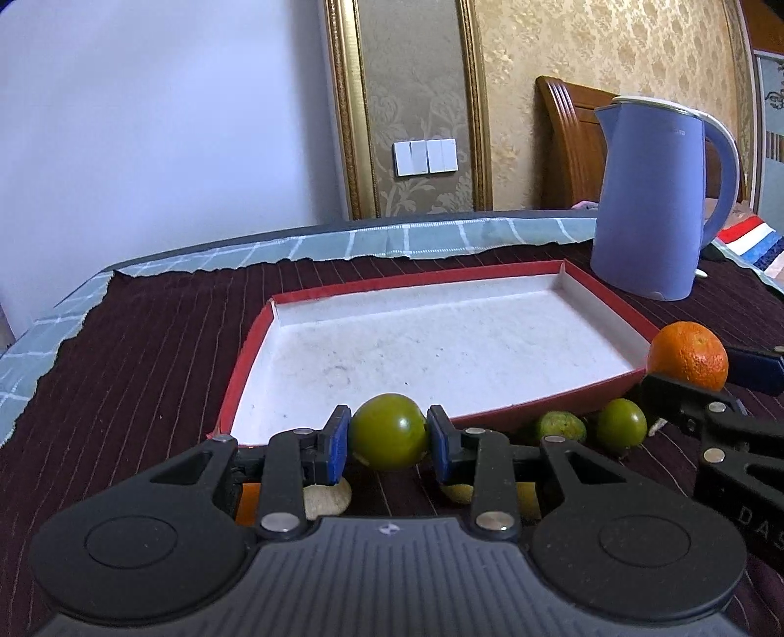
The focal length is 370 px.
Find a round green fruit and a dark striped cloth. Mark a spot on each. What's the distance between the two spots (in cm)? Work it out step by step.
Round green fruit: pixel (390, 430), depth ≈ 12.9 cm
Dark striped cloth: pixel (147, 353), depth ≈ 34.4 cm
Difference in the image plane ≈ 26.7 cm
Depth difference = 34.4 - 12.9 = 21.5 cm
Total distance = √(difference in the image plane² + depth difference²) = √(26.7² + 21.5²) = 34.3 cm
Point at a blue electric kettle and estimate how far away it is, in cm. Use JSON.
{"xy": [657, 201], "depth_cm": 30.5}
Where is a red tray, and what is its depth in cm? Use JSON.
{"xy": [245, 363], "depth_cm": 26.2}
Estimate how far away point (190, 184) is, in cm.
82.7
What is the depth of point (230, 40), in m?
0.670
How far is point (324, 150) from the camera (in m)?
0.889
